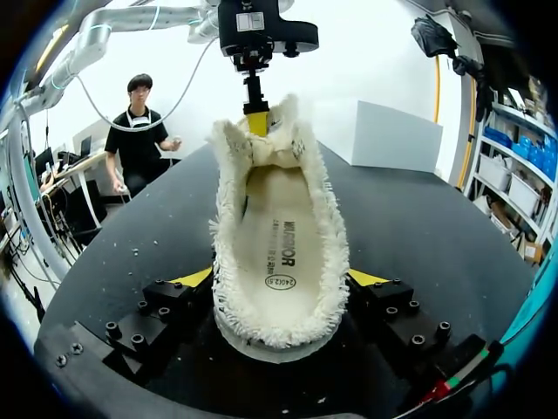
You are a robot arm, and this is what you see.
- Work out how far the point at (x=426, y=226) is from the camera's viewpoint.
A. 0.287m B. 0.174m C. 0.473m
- B
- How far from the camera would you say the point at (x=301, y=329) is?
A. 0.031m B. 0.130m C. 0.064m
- C
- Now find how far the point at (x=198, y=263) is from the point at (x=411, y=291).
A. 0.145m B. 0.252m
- A
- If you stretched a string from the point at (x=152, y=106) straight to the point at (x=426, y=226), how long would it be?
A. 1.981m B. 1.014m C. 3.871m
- A
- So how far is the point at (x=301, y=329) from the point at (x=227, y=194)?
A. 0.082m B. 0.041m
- A
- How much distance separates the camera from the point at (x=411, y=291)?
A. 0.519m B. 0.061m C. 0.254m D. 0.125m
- B
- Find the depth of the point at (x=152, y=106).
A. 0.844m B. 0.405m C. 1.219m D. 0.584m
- C
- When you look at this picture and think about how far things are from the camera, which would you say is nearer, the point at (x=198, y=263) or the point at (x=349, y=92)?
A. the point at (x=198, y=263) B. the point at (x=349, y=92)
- A
